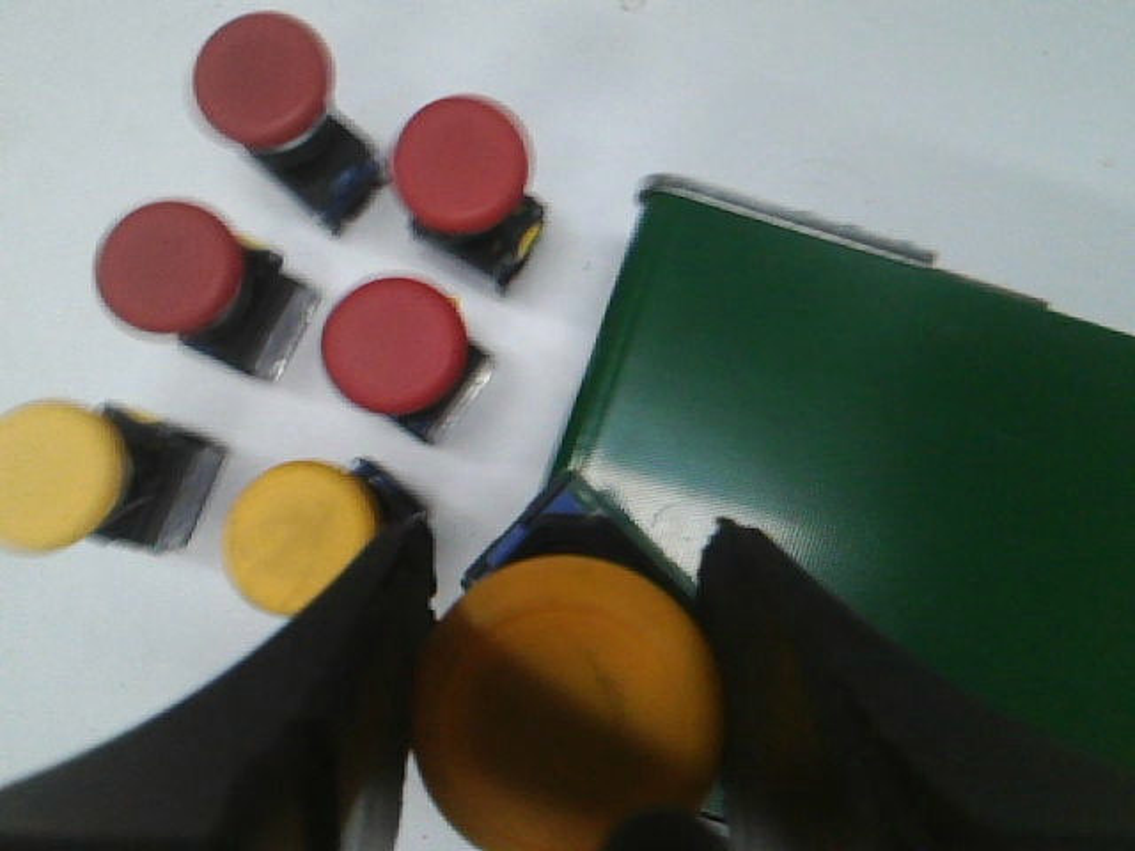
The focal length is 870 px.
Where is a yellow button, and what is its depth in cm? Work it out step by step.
Pixel: (568, 695)
Edge pixels: (417, 702), (719, 702)
Size in pixels = 719 - 417 = 302 px
True size ≈ 3.7 cm
Distance from the camera = focal length * true size / size in pixels = 870 * 3.7 / 302 = 10.7 cm
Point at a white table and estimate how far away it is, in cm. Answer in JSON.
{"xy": [923, 124], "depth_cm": 31.5}
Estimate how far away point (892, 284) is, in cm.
23.4
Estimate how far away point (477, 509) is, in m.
0.295
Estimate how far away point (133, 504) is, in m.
0.246
